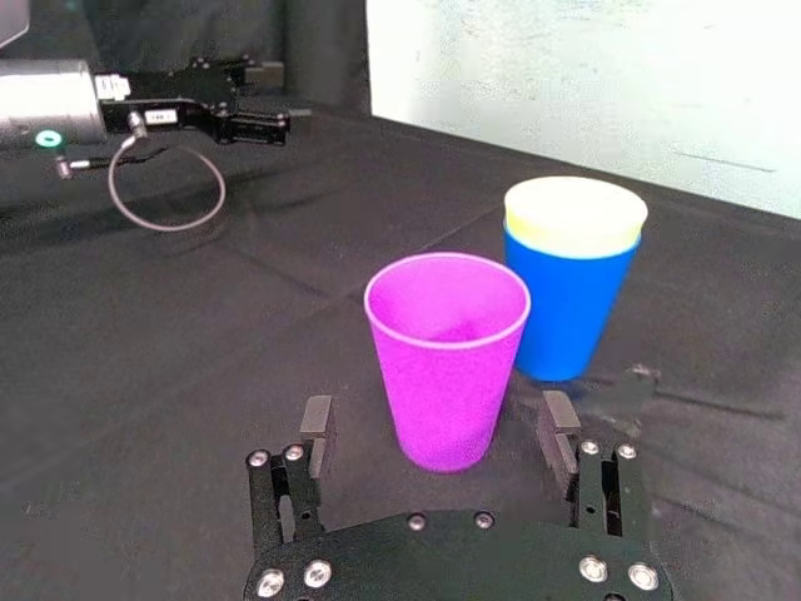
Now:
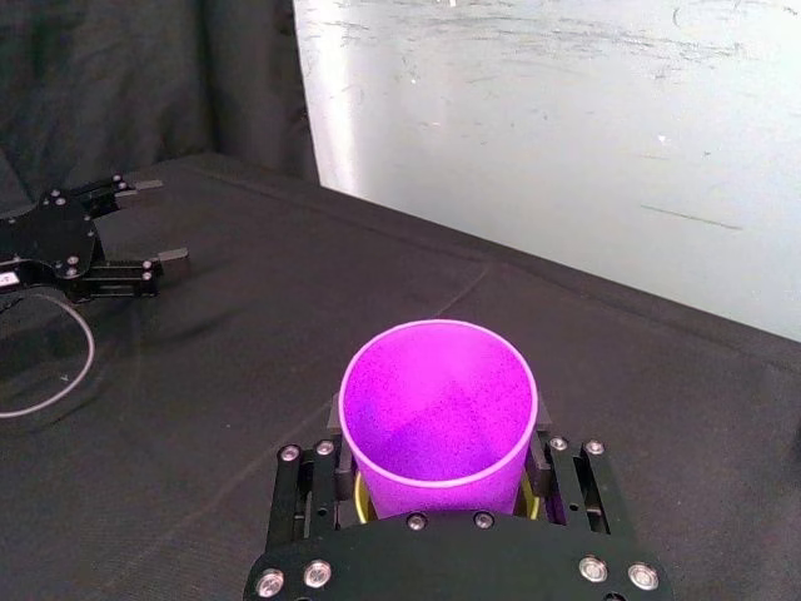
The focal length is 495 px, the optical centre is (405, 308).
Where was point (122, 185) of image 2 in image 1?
[251, 62]
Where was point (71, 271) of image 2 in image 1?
[223, 111]
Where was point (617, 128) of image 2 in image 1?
[661, 79]
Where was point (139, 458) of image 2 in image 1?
[272, 271]
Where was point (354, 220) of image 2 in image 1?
[424, 141]
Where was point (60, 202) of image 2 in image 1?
[205, 66]
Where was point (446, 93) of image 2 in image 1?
[500, 50]
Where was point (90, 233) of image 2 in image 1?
[233, 89]
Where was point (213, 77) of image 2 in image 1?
[287, 24]
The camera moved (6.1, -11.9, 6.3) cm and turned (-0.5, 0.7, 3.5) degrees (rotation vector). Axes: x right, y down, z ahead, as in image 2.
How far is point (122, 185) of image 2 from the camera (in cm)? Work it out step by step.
In image 1: (251, 62)
Lens distortion: small
With the camera's turn undone = (251, 62) rotated by (0.5, -0.7, -3.5) degrees = (229, 66)
Shift in y = 66 - 185 = -119 px
Pixels from centre = 66 - 308 = -242 px
Depth = (focal length · move down - pixels from centre · move ahead) / shift = (495 · (-11.9) - (-242) · 6.3) / (-119) = (-5890.5 - (-1524.6)) / (-119) = -4365.9 / (-119) = 36.7 cm
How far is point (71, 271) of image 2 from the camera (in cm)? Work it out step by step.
In image 1: (223, 111)
Lens distortion: small
With the camera's turn undone = (223, 111) rotated by (0.5, -0.7, -3.5) degrees = (204, 117)
Shift in y = 117 - 271 = -154 px
Pixels from centre = 117 - 308 = -191 px
Depth = (focal length · move down - pixels from centre · move ahead) / shift = (495 · (-11.9) - (-191) · 6.3) / (-154) = (-5890.5 - (-1203.3)) / (-154) = -4687.2 / (-154) = 30.4 cm
